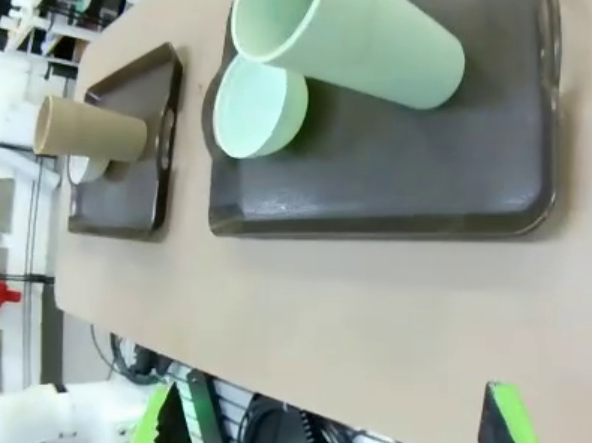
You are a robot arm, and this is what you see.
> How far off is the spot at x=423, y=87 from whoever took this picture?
The depth is 0.374m.
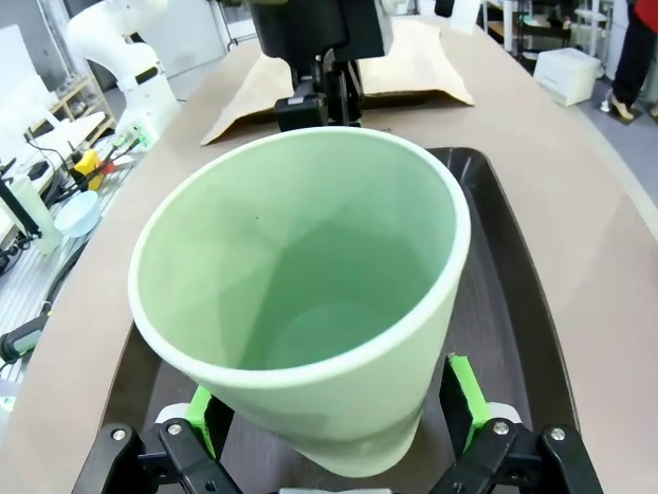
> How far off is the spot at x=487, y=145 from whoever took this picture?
The depth is 0.376m.
